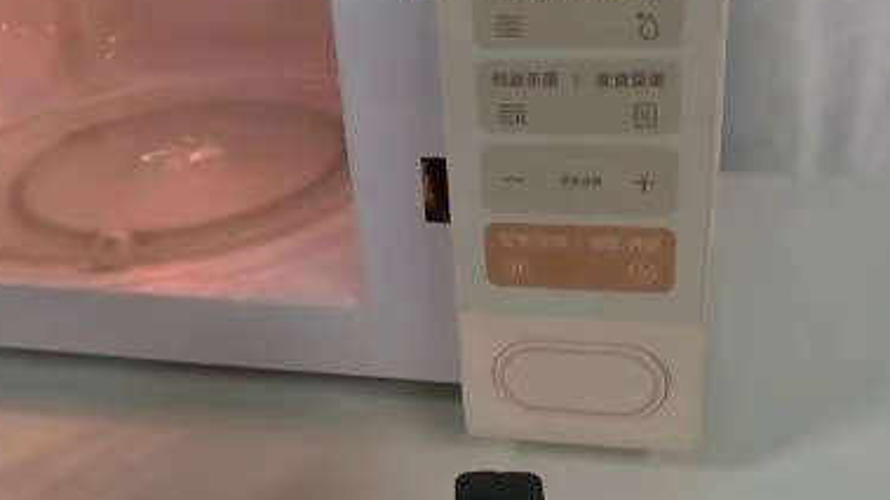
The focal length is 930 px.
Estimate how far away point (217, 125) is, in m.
0.507
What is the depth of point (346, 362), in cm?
35.3
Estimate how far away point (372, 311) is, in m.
0.335
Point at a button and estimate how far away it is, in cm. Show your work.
Position in the image: (550, 376)
Endpoints: (493, 374), (664, 383)
Size in pixels = √((664 − 493)² + (383 − 374)²) = 171 px
Actual size ≈ 5.7 cm
Distance from the camera = focal length × actual size ÷ size in pixels = 930 × 5.7 ÷ 171 = 31.0 cm
